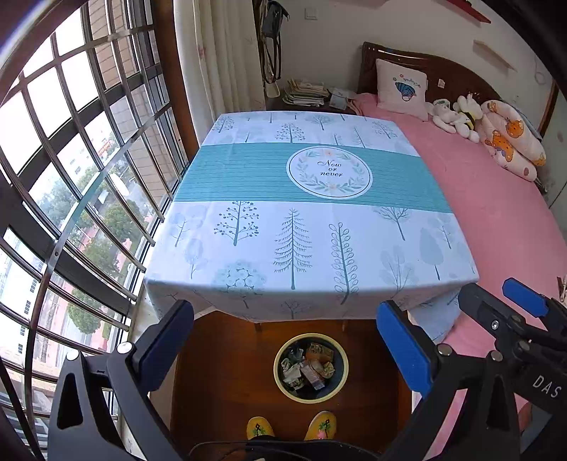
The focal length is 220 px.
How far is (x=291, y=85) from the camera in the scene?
45.02 inches

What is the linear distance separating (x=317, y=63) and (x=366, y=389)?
1917mm

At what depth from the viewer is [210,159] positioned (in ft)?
1.703

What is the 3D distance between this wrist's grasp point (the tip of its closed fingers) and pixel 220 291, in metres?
0.227

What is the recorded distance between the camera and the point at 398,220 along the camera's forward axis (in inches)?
15.61

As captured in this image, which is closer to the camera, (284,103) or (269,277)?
(269,277)

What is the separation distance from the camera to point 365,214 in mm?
406

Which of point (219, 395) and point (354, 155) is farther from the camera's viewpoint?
point (219, 395)

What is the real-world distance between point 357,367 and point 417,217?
718 millimetres

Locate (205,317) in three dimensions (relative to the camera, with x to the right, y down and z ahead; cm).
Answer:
(-36.5, 36.4, 93.6)

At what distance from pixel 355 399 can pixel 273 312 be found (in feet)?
2.299

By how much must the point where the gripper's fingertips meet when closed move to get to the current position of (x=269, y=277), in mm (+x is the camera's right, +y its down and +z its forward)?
(-20, 23, 205)

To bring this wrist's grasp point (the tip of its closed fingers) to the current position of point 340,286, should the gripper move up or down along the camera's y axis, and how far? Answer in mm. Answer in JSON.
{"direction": "down", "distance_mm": 37}

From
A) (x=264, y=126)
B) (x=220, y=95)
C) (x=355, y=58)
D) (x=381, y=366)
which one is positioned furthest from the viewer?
(x=355, y=58)

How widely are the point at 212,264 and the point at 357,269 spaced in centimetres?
23.8

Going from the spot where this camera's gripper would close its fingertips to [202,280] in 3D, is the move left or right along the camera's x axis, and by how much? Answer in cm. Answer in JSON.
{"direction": "left", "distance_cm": 12.9}

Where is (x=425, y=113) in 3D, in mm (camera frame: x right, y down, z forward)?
(937, -833, 1025)

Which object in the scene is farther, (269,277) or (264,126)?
(264,126)

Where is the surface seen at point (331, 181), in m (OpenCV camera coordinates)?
(0.109, -0.130, 0.461)

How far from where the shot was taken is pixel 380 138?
58.6cm

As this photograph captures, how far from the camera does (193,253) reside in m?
0.362

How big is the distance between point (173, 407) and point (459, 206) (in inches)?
55.65

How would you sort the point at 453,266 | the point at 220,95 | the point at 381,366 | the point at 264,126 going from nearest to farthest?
the point at 453,266
the point at 264,126
the point at 220,95
the point at 381,366

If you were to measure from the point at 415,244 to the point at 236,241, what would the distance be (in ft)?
1.103

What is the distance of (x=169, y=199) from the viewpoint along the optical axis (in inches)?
34.00

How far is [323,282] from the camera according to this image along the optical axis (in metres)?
0.328

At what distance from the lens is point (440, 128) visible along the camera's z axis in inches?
39.60
